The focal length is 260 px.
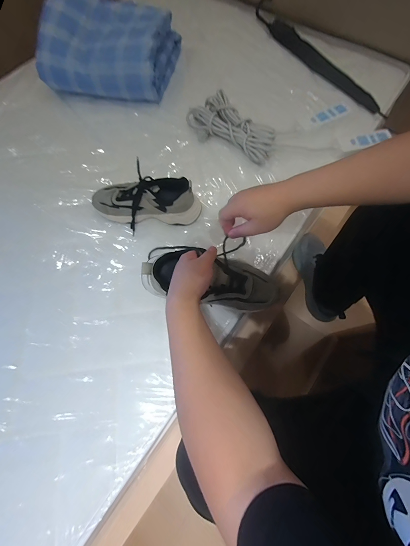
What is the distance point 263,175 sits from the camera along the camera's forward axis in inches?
28.10

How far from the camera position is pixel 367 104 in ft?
2.556

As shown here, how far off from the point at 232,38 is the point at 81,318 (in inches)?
39.71

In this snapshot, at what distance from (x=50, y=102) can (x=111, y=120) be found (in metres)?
0.217

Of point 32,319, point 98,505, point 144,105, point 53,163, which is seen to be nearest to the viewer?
point 98,505

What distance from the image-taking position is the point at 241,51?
815 mm

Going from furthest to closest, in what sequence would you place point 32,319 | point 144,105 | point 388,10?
point 388,10
point 144,105
point 32,319

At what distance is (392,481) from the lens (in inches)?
9.52

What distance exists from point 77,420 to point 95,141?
0.715 meters

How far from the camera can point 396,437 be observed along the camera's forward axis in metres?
0.266

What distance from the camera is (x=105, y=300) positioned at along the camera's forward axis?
0.607 metres

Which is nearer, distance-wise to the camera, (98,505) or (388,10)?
(98,505)

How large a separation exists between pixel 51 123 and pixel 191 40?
561mm

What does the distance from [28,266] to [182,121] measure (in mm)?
595

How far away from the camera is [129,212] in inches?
24.59

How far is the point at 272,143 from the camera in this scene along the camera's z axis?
2.310ft

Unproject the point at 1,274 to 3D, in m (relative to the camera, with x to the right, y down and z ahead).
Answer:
(-0.500, 0.001, 0.632)

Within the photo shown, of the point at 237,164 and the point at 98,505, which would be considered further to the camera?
the point at 237,164

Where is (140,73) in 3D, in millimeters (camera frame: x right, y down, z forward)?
(-183, -566, 694)

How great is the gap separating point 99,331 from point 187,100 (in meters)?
0.726

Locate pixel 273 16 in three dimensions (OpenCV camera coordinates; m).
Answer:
(0.245, -0.931, 0.881)

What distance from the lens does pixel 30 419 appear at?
53.1 centimetres

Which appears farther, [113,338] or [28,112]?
[28,112]
